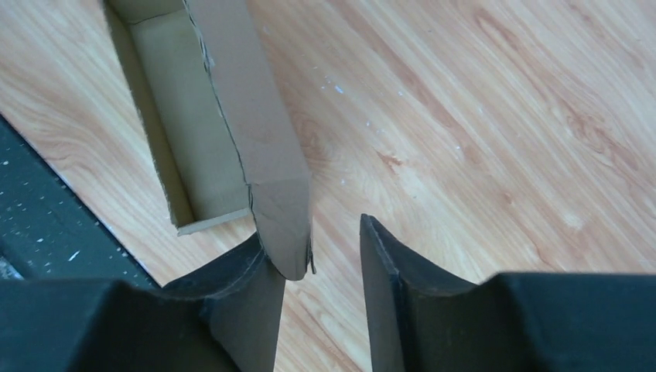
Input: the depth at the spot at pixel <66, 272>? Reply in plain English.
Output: Depth: 24.6 cm.
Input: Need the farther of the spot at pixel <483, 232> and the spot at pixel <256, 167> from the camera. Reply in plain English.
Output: The spot at pixel <483, 232>, I'd say.
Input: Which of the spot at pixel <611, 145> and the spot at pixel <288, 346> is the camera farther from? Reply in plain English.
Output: The farther one is the spot at pixel <611, 145>.
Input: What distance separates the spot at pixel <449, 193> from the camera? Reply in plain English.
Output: 28.5 cm, roughly.
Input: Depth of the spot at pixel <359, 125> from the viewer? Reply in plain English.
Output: About 28.1 cm from the camera.
